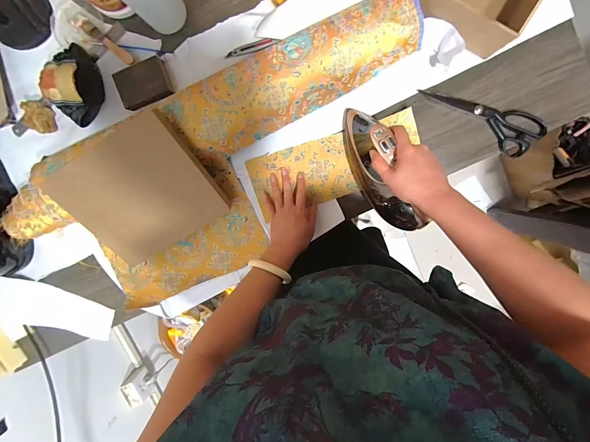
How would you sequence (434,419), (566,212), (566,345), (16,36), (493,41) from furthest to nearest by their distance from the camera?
(566,212)
(16,36)
(493,41)
(566,345)
(434,419)

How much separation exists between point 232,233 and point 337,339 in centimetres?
42.9

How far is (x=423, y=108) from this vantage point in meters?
0.543

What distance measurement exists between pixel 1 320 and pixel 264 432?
77.2 centimetres

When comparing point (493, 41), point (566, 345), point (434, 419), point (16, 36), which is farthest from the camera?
point (16, 36)

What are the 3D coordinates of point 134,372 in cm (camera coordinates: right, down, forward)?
(-54.4, 51.3, 98.0)

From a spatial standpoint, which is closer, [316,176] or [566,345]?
[566,345]

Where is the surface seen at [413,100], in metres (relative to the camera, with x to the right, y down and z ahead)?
(0.230, -0.235, 0.546)

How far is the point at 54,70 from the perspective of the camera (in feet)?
1.701

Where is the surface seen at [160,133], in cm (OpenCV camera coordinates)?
(-22.8, -14.8, 48.5)

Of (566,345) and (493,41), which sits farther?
(493,41)

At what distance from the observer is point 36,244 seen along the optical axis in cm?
62.5

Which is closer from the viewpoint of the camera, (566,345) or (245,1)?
(566,345)

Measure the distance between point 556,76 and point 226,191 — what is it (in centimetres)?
67.6

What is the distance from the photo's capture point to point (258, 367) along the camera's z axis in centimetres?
21.8

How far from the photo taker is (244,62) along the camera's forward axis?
0.501m

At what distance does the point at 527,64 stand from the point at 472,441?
25.76 inches

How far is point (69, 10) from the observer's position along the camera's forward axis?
0.571 m

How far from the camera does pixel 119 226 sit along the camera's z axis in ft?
1.822

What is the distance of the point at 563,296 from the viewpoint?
282mm

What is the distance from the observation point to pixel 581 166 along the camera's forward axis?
95.5 cm

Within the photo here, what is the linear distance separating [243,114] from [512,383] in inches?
19.84

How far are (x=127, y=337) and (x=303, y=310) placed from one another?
0.970 metres
